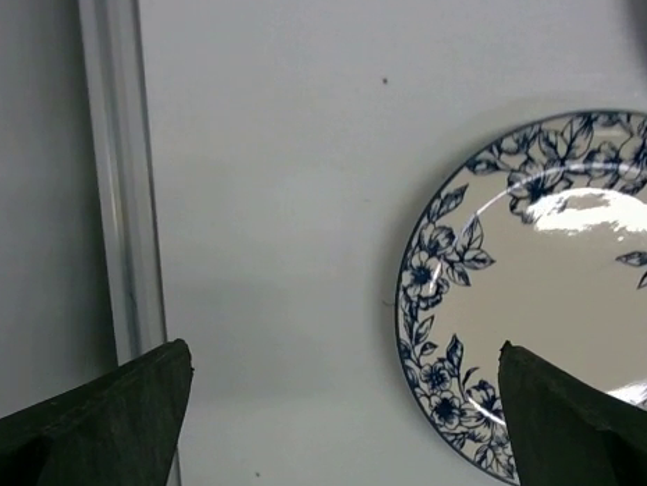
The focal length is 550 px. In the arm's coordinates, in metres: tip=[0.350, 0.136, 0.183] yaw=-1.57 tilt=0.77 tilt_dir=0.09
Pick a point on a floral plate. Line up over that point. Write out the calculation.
Floral plate: pixel (603, 240)
Where the gripper would land: (383, 289)
Error right in the picture ≈ 0.125 m
Error up in the picture ≈ 0.028 m
Picture right, in the arm's axes = (cos(yaw), sin(yaw)) = (cos(-1.57), sin(-1.57)) = (0.001, -1.000)
Picture up, in the arm's axes = (-sin(yaw), cos(yaw)) = (1.000, 0.001)
Move = error right × picture right + error up × picture up = 0.125 × (0.001, -1.000) + 0.028 × (1.000, 0.001) = (0.028, -0.125) m
Goal = tip + move = (0.350, 0.136) + (0.028, -0.125) = (0.378, 0.011) m
Length of the move = √(0.028² + (-0.125)²) = 0.128 m
Lined up already (within 0.02 m)? 0.128 ≥ 0.02, so no
